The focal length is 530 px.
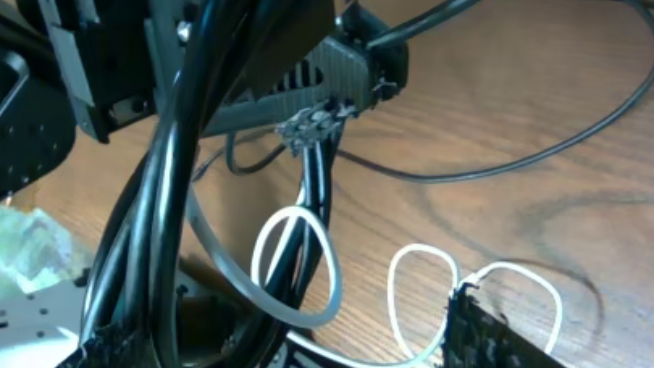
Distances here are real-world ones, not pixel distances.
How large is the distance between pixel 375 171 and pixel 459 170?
0.07m

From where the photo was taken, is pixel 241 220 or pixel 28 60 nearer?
pixel 28 60

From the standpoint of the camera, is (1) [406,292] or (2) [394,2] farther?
(2) [394,2]

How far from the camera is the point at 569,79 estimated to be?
38.3 centimetres

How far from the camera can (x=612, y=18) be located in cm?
37.2

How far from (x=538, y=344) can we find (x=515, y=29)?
0.23 meters

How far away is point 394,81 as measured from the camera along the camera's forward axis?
0.15m

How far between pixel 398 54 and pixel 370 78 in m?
0.01

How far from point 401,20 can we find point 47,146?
0.34m

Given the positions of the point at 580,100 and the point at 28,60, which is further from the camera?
the point at 580,100

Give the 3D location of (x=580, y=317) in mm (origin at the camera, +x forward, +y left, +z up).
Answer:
(354, -160, -84)

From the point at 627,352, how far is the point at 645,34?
0.20 m

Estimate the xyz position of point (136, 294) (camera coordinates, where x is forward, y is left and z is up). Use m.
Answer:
(0.115, 0.043, -0.025)

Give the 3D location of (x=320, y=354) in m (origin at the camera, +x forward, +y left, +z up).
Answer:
(0.461, 0.007, -0.147)

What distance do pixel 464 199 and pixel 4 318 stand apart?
0.35 m

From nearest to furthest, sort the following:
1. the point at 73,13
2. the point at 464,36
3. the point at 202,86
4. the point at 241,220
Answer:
the point at 202,86
the point at 73,13
the point at 464,36
the point at 241,220

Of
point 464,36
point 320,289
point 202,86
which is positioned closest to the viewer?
point 202,86

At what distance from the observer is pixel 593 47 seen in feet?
1.23

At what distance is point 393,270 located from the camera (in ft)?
1.44

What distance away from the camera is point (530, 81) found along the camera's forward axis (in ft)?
1.31

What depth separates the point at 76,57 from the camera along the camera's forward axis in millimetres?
157

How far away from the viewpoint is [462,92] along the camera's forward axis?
428 millimetres

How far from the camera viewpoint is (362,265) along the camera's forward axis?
457 mm
